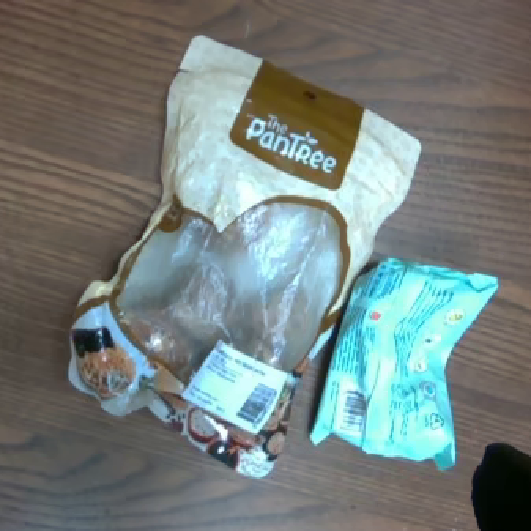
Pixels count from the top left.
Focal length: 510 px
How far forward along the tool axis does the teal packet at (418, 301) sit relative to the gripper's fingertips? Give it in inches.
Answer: 7.1 in.
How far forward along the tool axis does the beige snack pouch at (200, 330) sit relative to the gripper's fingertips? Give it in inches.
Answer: 6.5 in.
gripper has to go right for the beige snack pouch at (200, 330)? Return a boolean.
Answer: False
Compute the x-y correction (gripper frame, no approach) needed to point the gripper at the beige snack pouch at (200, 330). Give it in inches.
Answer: 0.6 in left, 2.7 in down.
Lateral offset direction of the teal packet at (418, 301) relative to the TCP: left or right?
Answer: Right!
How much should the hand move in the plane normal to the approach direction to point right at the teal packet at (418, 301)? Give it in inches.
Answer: 4.2 in right, 2.4 in down.
